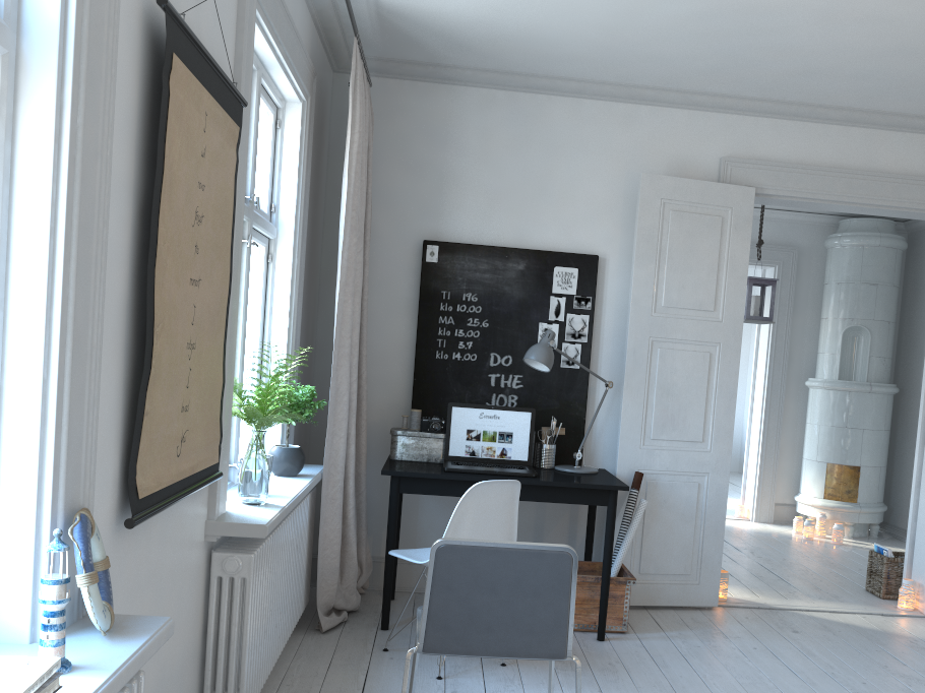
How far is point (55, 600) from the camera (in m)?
1.438
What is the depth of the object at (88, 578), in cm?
167.3
